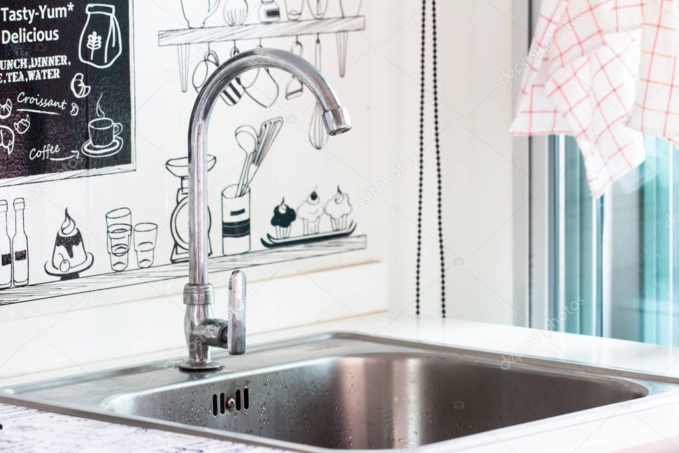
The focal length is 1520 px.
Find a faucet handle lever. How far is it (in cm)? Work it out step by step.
Position in the image: (237, 312)
Endpoints: (235, 355), (237, 269)
Size in the image = sqrt((237 - 235)^2 + (355 - 269)^2) = 86 px
Physical size: about 7.6 cm
Depth = focal length * physical size / size in the image = 1520 * 7.6 / 86 = 134.3 cm
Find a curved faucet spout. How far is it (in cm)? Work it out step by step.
Position in the image: (199, 203)
Endpoints: (185, 368), (272, 51)
Size in the image = sqrt((272 - 185)^2 + (368 - 51)^2) = 329 px
Physical size: about 30.2 cm
Depth = focal length * physical size / size in the image = 1520 * 30.2 / 329 = 139.5 cm
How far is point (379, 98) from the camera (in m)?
1.715
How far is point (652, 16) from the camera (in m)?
1.489
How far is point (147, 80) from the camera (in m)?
1.497
